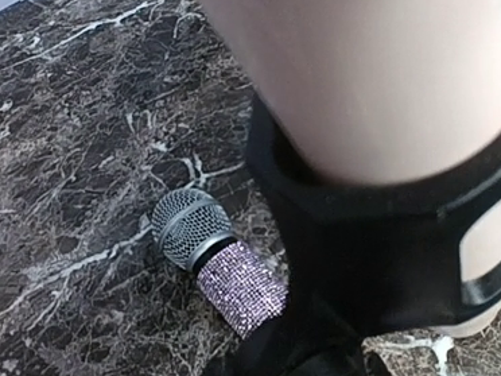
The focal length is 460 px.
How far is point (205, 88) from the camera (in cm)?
43.3
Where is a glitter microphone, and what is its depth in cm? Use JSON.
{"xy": [193, 229], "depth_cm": 27.5}
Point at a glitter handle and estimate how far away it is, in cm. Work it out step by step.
Position in the image: (237, 283)
Edge pixels: (218, 310), (266, 268)
Size in the image = √((266 − 218)² + (310 − 268)²) = 64 px
True size ≈ 3.8 cm
Distance from the camera = focal length × true size / size in the image = 460 × 3.8 / 64 = 27.3 cm
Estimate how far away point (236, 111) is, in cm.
41.5
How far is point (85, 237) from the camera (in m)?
0.304
